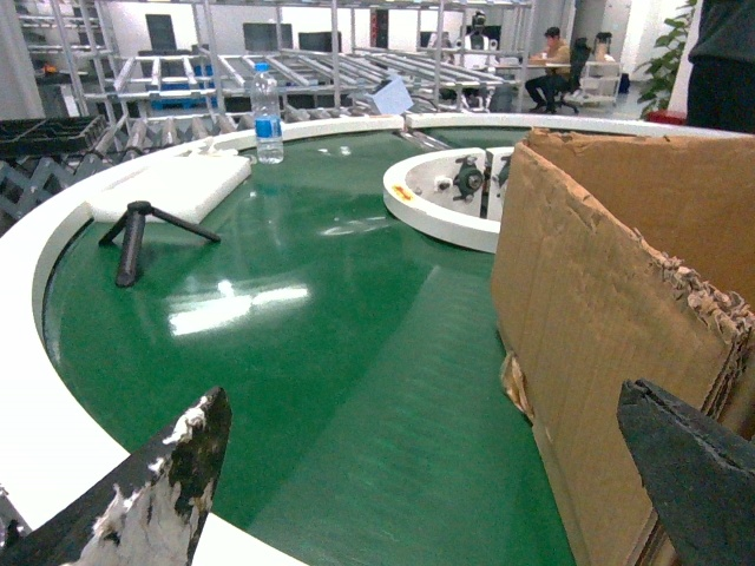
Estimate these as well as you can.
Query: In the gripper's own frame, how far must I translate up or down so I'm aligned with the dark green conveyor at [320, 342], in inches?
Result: 8.9 inches down
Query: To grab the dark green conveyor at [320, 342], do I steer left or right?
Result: Left
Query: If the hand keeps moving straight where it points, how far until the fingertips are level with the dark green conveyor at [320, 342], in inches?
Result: 12.8 inches
